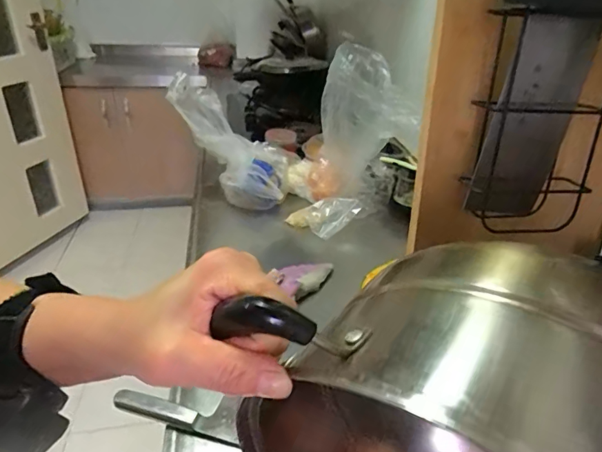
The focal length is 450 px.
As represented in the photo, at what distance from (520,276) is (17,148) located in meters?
2.582

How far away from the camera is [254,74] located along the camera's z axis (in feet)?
6.120

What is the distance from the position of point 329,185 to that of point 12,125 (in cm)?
188.1

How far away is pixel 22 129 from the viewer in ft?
7.352

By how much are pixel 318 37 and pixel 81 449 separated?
220.6 cm

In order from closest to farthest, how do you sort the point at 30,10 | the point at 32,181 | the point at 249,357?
the point at 249,357 < the point at 30,10 < the point at 32,181

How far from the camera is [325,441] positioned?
37.6cm

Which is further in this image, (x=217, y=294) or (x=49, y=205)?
(x=49, y=205)

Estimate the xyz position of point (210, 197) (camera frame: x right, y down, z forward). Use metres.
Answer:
(-0.324, -0.104, 1.648)

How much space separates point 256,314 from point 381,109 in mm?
729

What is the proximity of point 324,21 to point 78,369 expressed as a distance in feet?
8.448

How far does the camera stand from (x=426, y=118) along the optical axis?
493 millimetres

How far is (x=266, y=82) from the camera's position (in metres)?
1.846

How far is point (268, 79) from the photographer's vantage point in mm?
1842

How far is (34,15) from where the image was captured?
2179 millimetres

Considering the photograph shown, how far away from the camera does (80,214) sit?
2.536m

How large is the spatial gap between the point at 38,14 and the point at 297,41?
1.253 m

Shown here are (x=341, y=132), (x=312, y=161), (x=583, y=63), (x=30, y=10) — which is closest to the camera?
(x=583, y=63)

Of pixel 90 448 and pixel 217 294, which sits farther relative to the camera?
pixel 90 448

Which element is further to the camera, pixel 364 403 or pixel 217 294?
pixel 364 403

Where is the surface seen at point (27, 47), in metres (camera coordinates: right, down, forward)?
(-1.292, -0.848, 2.195)

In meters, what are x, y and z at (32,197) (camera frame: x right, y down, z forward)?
(-1.387, -0.153, 2.409)

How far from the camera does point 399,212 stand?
1.088 m
